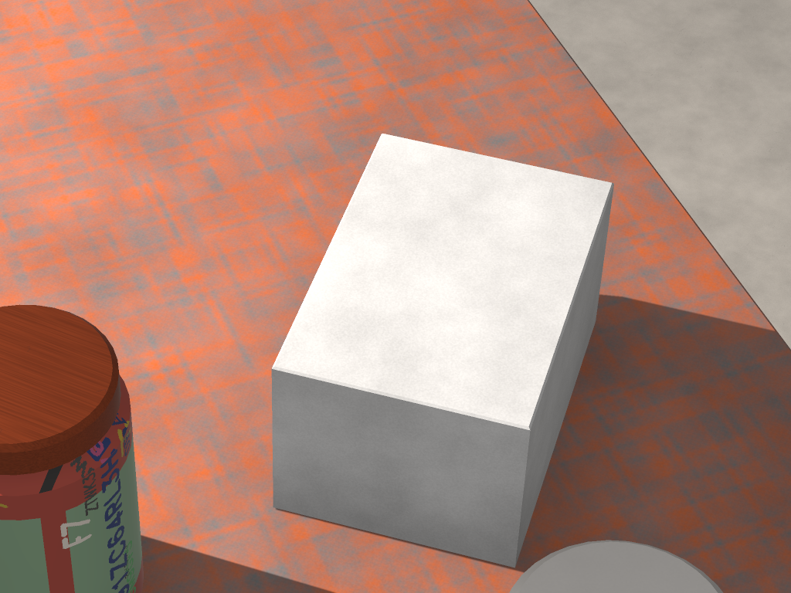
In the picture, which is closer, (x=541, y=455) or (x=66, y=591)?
(x=66, y=591)

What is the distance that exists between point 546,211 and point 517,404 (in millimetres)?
103

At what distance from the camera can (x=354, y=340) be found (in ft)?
2.618

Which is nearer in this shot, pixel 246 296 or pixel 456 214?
pixel 456 214

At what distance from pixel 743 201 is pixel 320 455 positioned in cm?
122.3

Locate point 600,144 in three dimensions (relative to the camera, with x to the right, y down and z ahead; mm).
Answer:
(93, -69, 1002)

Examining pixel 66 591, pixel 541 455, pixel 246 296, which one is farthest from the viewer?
pixel 246 296

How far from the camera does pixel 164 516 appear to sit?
83.7 centimetres

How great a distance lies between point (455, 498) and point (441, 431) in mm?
35

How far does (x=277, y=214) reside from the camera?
961 mm

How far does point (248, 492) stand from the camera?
84.7cm

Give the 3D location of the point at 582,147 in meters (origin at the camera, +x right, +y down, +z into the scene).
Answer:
(0.085, -0.068, 1.000)

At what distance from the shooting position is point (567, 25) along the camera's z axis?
215.7 centimetres

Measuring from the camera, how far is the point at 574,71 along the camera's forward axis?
1.039 metres

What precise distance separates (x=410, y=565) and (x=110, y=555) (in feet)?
0.402

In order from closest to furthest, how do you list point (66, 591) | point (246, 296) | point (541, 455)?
point (66, 591) → point (541, 455) → point (246, 296)

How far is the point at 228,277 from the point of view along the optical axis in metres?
0.932

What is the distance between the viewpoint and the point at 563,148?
0.999 meters

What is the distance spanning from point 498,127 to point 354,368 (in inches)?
9.88

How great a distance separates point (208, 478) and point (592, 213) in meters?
0.181

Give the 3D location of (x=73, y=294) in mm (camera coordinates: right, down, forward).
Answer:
(-135, -1, 922)

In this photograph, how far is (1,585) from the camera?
2.462ft

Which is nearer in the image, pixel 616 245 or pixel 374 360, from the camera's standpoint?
pixel 374 360
